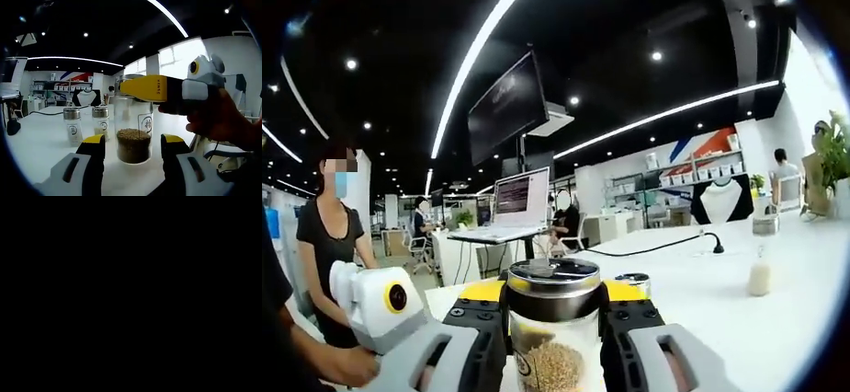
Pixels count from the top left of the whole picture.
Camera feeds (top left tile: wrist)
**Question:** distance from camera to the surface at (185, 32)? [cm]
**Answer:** 142.3

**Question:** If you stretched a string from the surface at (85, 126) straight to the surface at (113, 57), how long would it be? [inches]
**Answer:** 161.4

